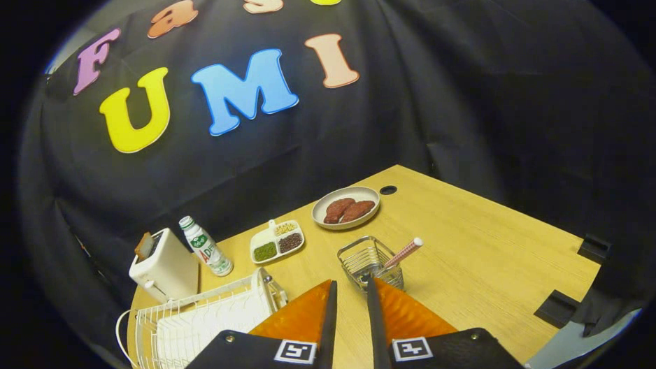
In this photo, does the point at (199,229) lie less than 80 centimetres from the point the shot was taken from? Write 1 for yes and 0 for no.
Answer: 1
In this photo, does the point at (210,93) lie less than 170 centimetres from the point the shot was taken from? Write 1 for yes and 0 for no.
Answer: 1
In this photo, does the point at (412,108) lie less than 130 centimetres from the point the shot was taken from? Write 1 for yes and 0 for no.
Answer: 1
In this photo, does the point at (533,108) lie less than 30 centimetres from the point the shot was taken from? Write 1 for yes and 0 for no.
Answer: 0
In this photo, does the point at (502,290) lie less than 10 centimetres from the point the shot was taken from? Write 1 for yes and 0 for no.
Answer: 0
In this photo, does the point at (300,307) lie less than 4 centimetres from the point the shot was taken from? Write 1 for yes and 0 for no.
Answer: 0
